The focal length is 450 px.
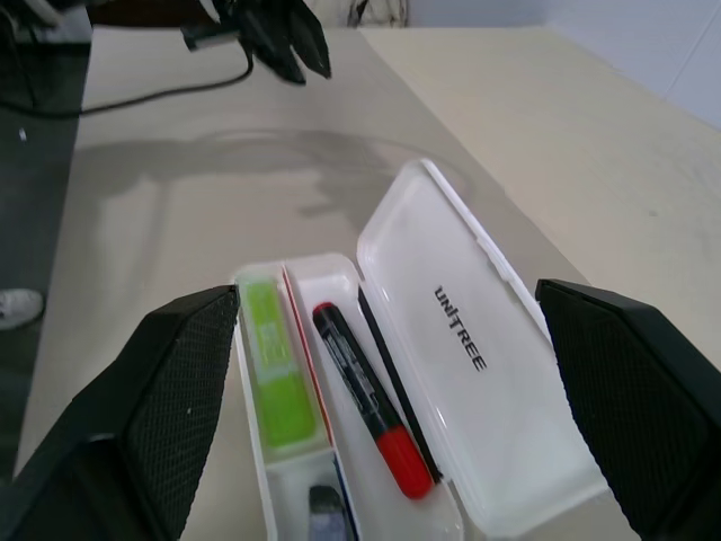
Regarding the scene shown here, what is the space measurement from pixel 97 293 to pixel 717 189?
0.605 metres

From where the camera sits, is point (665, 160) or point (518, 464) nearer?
point (518, 464)

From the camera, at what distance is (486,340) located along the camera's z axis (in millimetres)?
221

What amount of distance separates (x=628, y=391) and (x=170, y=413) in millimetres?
71

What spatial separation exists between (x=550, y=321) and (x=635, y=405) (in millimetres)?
31

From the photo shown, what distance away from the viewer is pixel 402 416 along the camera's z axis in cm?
25.6

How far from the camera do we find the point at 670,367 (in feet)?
0.205

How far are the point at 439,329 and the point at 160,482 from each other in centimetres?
20.2

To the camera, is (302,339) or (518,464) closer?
(518,464)

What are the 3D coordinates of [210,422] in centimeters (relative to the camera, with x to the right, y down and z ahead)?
(-2.7, 2.8, 8.2)

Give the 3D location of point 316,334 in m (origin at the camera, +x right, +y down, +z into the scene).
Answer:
(-0.025, 0.042, 0.292)

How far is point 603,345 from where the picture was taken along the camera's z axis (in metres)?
0.076

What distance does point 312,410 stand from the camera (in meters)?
0.255

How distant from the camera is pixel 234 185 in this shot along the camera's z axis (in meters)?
0.385

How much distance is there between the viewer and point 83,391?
0.199 ft

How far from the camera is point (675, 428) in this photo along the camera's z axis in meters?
0.060

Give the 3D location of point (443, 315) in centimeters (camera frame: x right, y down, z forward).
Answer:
(4.9, 2.5, 24.7)

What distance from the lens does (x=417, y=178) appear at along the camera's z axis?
0.269 metres

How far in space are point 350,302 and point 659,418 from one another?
0.255 metres

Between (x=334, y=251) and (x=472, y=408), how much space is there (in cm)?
16.7

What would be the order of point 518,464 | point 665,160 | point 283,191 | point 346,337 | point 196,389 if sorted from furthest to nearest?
point 665,160, point 283,191, point 346,337, point 518,464, point 196,389

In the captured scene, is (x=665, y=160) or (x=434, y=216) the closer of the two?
(x=434, y=216)

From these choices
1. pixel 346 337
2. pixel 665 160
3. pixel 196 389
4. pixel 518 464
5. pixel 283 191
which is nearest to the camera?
pixel 196 389
